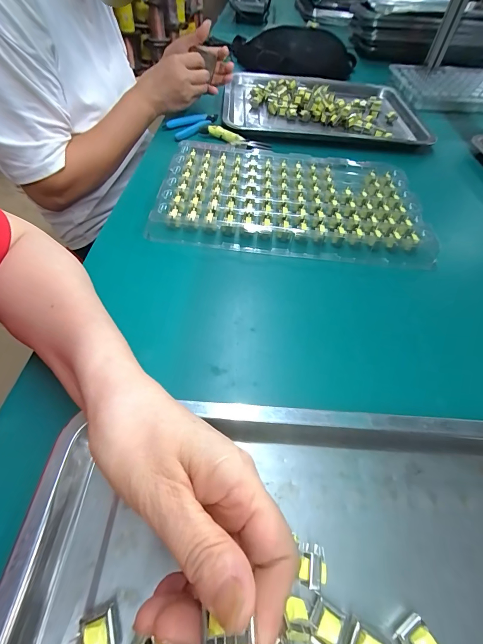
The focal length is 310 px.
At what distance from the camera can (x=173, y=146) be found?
1.662 ft

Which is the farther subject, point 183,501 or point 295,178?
point 295,178

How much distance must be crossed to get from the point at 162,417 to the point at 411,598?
0.189 m

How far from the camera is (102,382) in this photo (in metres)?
0.151

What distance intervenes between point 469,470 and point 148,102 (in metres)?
0.626

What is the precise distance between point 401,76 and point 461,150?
0.955 feet

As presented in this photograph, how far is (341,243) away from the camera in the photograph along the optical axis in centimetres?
37.1

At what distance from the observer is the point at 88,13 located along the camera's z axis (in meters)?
0.482

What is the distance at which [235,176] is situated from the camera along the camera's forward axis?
0.423 m

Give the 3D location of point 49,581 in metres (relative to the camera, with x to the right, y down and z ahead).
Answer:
(-0.108, 0.146, 0.176)

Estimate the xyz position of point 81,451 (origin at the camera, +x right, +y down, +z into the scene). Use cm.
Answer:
(-10.6, 8.6, 20.6)

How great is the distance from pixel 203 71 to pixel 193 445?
603mm

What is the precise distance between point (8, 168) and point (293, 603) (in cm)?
59.7

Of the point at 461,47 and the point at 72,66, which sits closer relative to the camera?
the point at 72,66

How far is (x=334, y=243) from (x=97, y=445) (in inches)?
13.01

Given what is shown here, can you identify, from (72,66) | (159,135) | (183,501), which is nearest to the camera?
(183,501)

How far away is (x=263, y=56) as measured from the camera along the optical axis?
0.735m

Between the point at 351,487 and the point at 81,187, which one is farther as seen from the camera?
the point at 81,187

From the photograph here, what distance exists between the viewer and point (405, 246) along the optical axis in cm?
36.6

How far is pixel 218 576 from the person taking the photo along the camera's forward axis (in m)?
0.113

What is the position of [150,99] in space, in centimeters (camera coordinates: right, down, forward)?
(-14.8, -36.2, 49.7)

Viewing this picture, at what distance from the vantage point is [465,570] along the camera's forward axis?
19.5cm

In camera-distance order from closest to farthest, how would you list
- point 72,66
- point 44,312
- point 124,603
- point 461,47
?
point 124,603 < point 44,312 < point 72,66 < point 461,47
